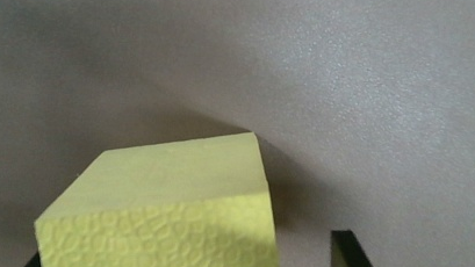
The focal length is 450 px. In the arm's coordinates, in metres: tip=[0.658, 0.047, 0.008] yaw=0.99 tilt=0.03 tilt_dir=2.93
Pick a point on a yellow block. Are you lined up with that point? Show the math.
Yellow block: at (157, 249)
Going straight down, the gripper lands at: (204, 240)
Offset right in the picture ≈ -0.008 m
Offset up in the picture ≈ 0.021 m
Picture right, in the arm's axes = (cos(yaw), sin(yaw)) = (cos(0.99), sin(0.99)) = (0.549, 0.836)
Picture up, in the arm's axes = (-sin(yaw), cos(yaw)) = (-0.836, 0.549)
Move = offset right × picture right + offset up × picture up = -0.008 × (0.549, 0.836) + 0.021 × (-0.836, 0.549) = (-0.022, 0.005) m
Goal = tip + move = (0.658, 0.047) + (-0.022, 0.005) = (0.636, 0.052) m
Length of the move = √((-0.022)² + 0.005²) = 0.023 m
Lined up (within 0.02 m)? 0.023 ≥ 0.02, so no
